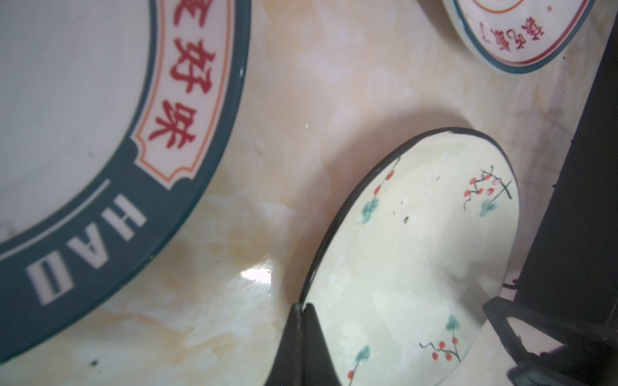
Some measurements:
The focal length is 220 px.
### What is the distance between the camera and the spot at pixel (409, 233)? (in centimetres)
14.4 centimetres

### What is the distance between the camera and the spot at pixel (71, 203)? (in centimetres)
6.8 centimetres

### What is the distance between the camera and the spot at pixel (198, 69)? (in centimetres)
6.7 centimetres

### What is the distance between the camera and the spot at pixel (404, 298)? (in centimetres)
15.5 centimetres

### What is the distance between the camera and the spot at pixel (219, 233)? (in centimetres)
9.9 centimetres

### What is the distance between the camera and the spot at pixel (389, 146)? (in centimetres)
12.9 centimetres

